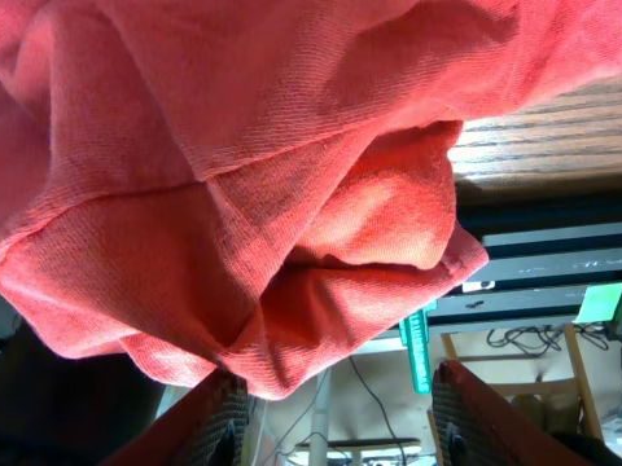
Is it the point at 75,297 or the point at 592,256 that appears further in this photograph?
the point at 592,256

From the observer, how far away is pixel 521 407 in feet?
4.582

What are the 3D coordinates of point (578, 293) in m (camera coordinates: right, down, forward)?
(0.114, 0.026, 0.171)

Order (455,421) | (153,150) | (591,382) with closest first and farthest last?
(455,421)
(153,150)
(591,382)

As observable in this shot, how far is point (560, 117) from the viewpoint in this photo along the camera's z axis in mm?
141

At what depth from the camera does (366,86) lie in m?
0.098

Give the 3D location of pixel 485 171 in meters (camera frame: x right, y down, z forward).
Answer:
(0.067, -0.024, 0.158)

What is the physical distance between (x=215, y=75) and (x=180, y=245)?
39 mm

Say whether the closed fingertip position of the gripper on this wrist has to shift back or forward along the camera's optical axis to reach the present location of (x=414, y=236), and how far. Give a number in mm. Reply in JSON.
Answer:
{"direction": "forward", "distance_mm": 30}

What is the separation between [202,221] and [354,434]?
1965 mm

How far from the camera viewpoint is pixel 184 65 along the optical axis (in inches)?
3.82

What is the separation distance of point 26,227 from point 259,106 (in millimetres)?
56

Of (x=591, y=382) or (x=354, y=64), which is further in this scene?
(x=591, y=382)

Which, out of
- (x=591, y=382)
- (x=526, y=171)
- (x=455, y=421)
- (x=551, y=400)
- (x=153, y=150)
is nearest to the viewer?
(x=455, y=421)

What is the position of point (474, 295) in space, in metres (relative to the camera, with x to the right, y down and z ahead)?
(0.070, 0.027, 0.174)

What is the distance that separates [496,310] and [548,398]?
1.502m

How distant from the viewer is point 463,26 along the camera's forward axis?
0.364 feet

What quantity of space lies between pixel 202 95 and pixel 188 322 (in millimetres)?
50

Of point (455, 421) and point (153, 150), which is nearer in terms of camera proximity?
point (455, 421)

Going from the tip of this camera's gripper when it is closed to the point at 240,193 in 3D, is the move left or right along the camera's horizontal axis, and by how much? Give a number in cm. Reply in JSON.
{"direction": "left", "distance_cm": 2.1}

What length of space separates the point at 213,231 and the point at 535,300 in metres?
0.146

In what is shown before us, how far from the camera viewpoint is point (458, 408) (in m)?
0.075

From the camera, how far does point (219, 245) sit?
3.77 inches

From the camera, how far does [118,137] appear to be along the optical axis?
3.82 inches

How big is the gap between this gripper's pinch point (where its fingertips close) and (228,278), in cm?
3.4

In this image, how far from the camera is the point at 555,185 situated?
159 mm

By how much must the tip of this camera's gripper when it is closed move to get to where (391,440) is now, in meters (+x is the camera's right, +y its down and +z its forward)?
(0.341, 0.854, 1.673)
